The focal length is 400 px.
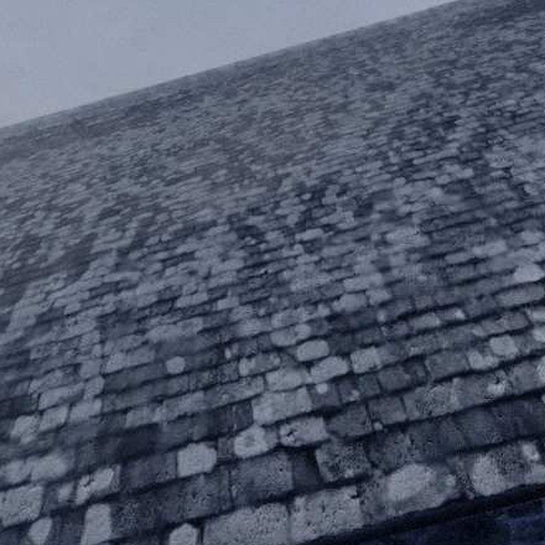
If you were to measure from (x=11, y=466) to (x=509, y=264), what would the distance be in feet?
17.9

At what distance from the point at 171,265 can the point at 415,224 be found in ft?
10.4

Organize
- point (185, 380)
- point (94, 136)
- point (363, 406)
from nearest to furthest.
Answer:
point (363, 406) < point (185, 380) < point (94, 136)

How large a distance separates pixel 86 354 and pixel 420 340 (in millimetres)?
3709

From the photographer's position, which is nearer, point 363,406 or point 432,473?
point 432,473

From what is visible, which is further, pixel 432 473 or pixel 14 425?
pixel 14 425

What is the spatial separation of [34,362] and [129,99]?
261 inches

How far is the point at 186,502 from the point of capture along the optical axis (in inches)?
138

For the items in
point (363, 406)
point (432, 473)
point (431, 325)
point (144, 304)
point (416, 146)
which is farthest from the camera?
point (416, 146)

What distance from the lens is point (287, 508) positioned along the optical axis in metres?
3.28

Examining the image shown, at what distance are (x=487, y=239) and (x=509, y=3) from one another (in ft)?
23.3

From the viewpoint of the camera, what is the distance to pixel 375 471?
3283 millimetres

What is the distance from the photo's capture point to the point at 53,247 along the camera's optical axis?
6.29 meters

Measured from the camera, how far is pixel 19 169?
8491 millimetres

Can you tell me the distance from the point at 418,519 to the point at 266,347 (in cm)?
199

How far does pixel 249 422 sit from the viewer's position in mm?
3794

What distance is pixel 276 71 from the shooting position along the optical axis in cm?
862

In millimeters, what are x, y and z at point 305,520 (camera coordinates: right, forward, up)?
(268, 3193, -1942)

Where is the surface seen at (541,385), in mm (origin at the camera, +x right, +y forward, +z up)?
(2349, 3357, -981)

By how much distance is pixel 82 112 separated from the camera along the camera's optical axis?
926cm

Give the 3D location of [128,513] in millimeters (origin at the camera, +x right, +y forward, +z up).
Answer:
(-1223, 3576, -2054)

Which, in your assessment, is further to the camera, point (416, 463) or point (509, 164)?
point (509, 164)

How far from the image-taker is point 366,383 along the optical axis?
12.3 feet
